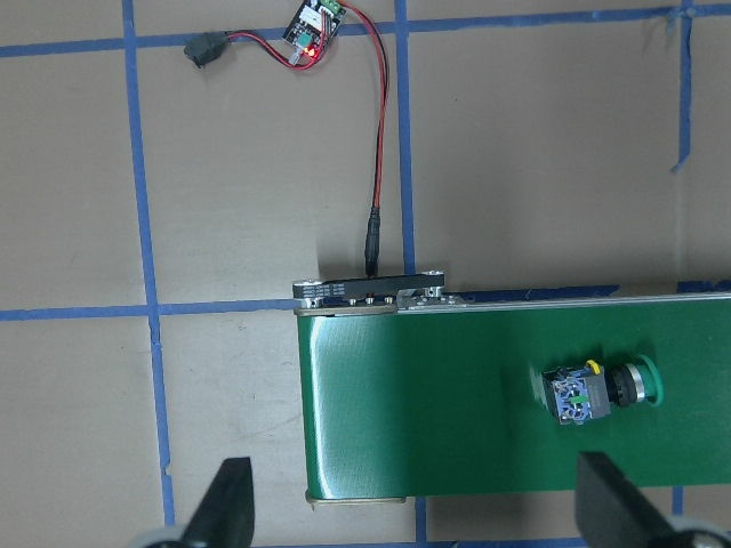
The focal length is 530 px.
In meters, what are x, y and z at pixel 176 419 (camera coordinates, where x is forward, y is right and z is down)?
(0.500, -0.181, 0.135)

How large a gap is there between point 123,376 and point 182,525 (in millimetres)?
156

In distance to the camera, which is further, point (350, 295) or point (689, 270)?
point (689, 270)

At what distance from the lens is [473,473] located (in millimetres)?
420

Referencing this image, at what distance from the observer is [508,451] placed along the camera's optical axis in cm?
41.8

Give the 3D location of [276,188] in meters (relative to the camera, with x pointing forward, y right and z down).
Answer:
(0.477, -0.083, -0.079)

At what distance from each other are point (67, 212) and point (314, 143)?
23.5 centimetres

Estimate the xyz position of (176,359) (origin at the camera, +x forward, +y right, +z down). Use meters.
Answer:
(0.494, -0.179, 0.077)

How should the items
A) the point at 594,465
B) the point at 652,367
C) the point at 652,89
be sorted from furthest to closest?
the point at 652,89, the point at 652,367, the point at 594,465

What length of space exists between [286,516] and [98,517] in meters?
0.183

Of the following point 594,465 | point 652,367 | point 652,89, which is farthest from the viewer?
point 652,89

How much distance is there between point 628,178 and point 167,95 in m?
0.416

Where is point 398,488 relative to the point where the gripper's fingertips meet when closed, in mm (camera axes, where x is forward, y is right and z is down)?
(263, 11, 112)

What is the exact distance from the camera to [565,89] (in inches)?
18.18

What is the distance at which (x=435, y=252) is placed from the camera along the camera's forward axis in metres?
0.478

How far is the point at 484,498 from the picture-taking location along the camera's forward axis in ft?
1.635

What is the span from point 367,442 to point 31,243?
1.170ft

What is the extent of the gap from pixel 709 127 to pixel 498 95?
0.613 feet

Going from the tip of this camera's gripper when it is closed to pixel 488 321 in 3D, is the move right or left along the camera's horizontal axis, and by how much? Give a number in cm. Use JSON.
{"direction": "right", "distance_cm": 8.0}

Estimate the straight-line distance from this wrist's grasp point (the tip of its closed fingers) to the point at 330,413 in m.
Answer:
0.268

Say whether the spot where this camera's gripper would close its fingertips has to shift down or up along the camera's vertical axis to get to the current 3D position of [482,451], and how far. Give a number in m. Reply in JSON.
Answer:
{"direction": "down", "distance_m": 0.081}

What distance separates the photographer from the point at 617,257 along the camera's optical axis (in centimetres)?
47.4

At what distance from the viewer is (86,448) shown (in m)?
0.505

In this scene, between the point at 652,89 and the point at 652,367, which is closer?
the point at 652,367

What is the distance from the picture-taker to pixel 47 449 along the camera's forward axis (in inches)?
19.94

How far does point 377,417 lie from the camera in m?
0.419

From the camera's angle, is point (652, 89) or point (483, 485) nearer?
point (483, 485)
